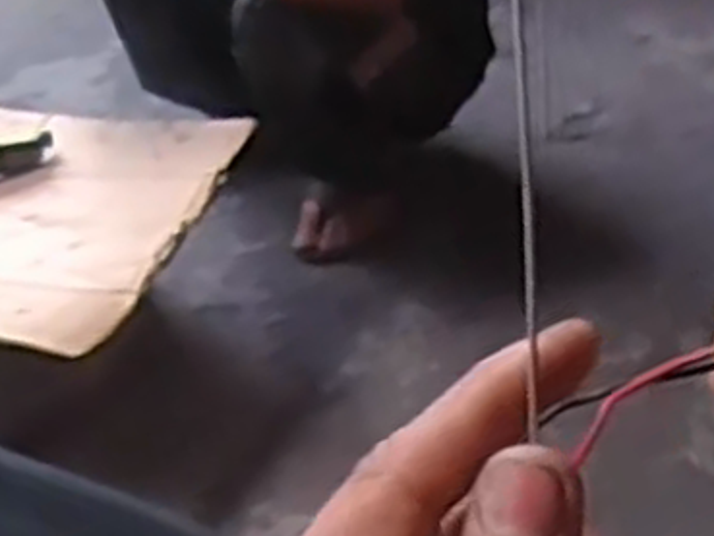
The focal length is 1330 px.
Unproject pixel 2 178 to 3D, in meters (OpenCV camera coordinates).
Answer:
(-0.383, -0.097, 1.457)

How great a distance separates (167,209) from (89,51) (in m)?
1.13

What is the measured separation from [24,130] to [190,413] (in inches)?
14.83

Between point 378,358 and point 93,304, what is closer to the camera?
point 93,304

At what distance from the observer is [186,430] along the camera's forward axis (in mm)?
1459

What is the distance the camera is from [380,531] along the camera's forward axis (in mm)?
240

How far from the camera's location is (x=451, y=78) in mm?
1643

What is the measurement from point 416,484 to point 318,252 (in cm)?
139.2

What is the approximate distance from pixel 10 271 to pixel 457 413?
1139 mm

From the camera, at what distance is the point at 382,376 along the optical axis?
1451mm

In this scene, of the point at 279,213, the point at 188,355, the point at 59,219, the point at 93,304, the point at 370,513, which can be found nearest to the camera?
the point at 370,513

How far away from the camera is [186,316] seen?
5.232ft

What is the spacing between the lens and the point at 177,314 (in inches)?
63.04

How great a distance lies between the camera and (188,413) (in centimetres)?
147.4

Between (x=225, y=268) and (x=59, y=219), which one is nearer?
(x=59, y=219)

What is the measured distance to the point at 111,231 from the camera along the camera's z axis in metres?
1.34

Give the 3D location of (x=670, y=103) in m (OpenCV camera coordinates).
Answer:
(0.452, -0.237, 1.906)

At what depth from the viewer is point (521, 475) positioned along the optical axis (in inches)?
9.46

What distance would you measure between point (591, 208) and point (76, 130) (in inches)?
33.68

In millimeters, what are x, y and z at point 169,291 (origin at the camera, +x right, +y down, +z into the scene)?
(-229, 28, 1639)

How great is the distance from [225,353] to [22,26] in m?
1.11

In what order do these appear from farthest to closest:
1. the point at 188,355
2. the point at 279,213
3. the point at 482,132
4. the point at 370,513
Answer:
the point at 482,132, the point at 279,213, the point at 188,355, the point at 370,513

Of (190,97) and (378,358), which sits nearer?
(378,358)
